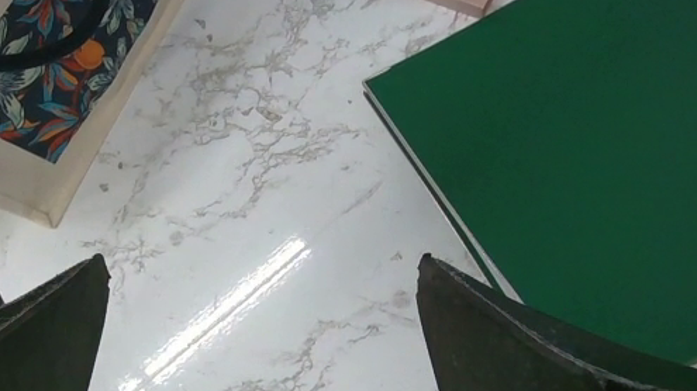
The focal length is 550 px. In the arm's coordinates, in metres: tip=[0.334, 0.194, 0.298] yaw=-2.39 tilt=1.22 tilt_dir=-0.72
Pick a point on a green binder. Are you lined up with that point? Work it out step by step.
Green binder: pixel (559, 124)
Going straight down, the gripper lands at: (362, 349)
Offset right in the picture ≈ 0.149 m
Offset up in the picture ≈ 0.143 m
Picture right, in the arm's axes = (cos(yaw), sin(yaw)) = (cos(-2.39), sin(-2.39)) = (-0.731, -0.683)
Picture up, in the arm's axes = (-sin(yaw), cos(yaw)) = (0.683, -0.731)
Move = offset right * picture right + offset up * picture up = 0.149 * (-0.731, -0.683) + 0.143 * (0.683, -0.731) = (-0.011, -0.206) m
New position = tip + move = (0.334, 0.194) + (-0.011, -0.206) = (0.323, -0.012) m
Distance to move = sqrt((-0.011)^2 + (-0.206)^2) = 0.206 m
Lined up (within 0.02 m)? 0.206 >= 0.02, so no
